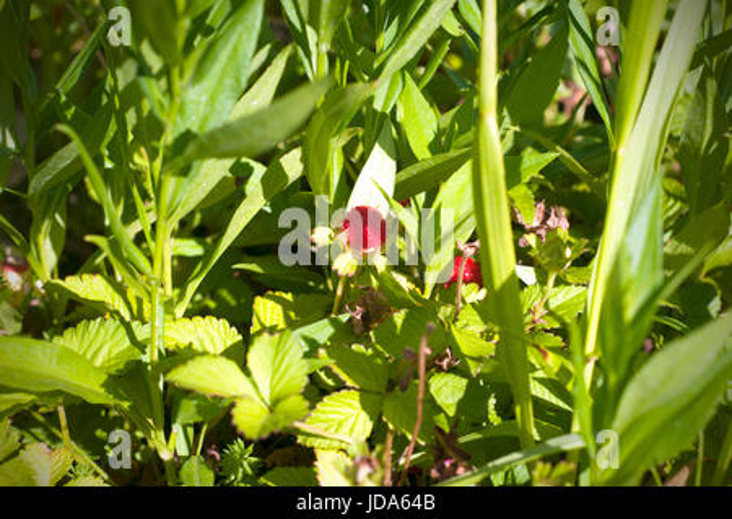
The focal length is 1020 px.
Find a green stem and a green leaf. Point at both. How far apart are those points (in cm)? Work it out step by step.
Green stem: pixel (70, 443), depth ≈ 25.8 cm
Green leaf: pixel (244, 215), depth ≈ 27.0 cm
Gap across the image ≈ 7.2 cm
Depth gap = 27.0 − 25.8 = 1.2 cm
Straight-line distance = √(gap across the image² + depth gap²) = √(7.2² + 1.2²) = 7.3 cm
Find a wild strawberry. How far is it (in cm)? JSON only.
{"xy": [365, 228], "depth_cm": 26.5}
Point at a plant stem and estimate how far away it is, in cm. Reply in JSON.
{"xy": [418, 401], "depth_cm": 22.7}
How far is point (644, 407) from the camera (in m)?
0.208
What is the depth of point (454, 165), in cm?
27.4
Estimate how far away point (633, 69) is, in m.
0.231
